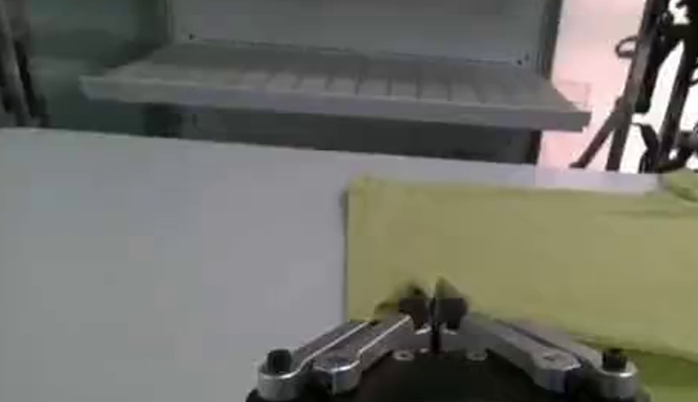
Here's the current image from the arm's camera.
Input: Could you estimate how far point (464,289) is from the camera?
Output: 0.287 m
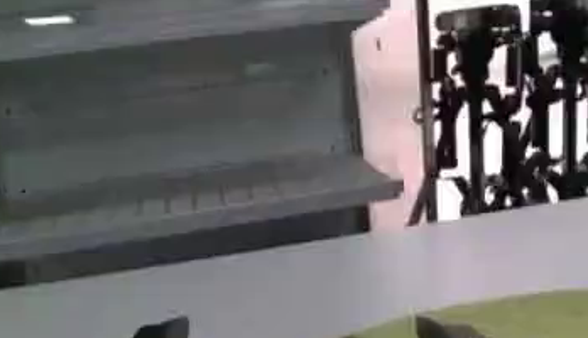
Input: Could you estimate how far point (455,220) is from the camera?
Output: 0.686 m
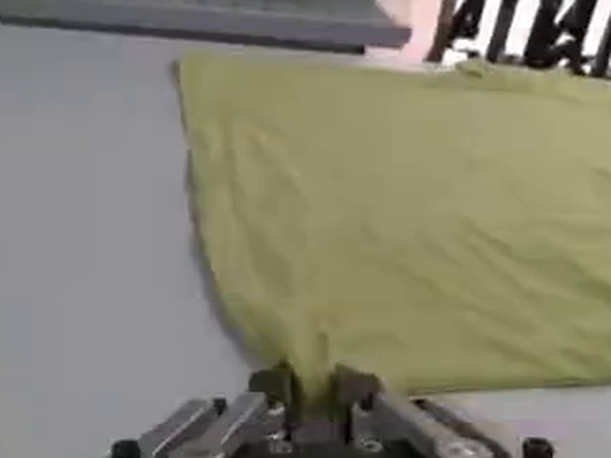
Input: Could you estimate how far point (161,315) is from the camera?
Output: 0.249 m
